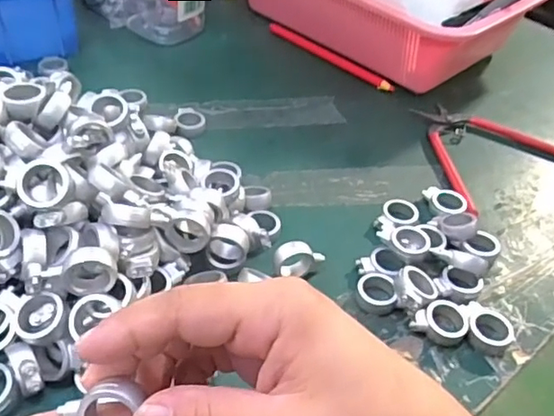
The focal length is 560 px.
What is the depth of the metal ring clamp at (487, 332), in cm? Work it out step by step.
Opposite edges: (488, 307), (488, 354)
Physical size across the view ≈ 2.8 cm
Size in the image = 354 − 307 = 47 px
Distance = focal length × physical size ÷ size in the image = 560 × 2.8 ÷ 47 = 33.4 cm
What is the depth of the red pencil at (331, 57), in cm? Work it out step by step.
Opposite edges: (269, 24), (394, 90)
Physical size across the view ≈ 14.6 cm
Size in the image = √((394 − 269)² + (90 − 24)²) = 141 px
Distance = focal length × physical size ÷ size in the image = 560 × 14.6 ÷ 141 = 58.0 cm
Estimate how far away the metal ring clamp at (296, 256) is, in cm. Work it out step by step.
Opposite edges: (273, 259), (325, 259)
Physical size across the view ≈ 3.2 cm
Size in the image = 325 − 273 = 52 px
Distance = focal length × physical size ÷ size in the image = 560 × 3.2 ÷ 52 = 34.5 cm
